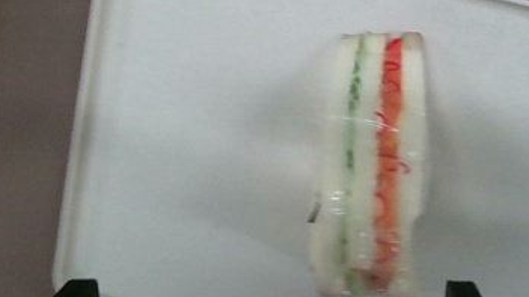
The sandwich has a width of two inches.
